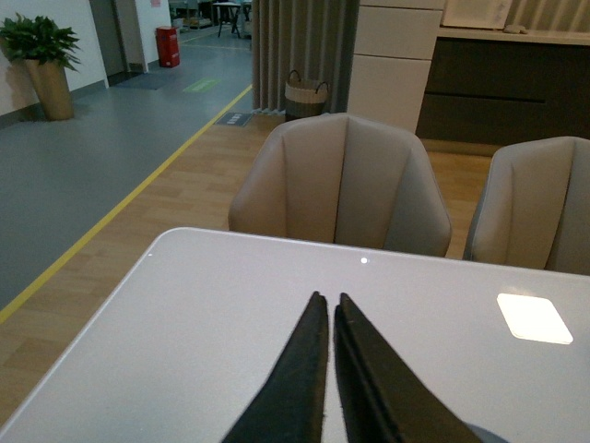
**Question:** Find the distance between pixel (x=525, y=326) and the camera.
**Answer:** 0.556 m

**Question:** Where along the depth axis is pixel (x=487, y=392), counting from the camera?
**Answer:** 0.456 m

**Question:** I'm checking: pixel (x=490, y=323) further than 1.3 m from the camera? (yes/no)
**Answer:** No

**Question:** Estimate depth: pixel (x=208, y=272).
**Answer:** 0.645 m

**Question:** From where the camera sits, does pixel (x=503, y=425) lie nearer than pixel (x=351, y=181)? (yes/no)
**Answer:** Yes

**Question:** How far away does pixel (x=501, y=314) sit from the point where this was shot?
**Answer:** 0.578 m

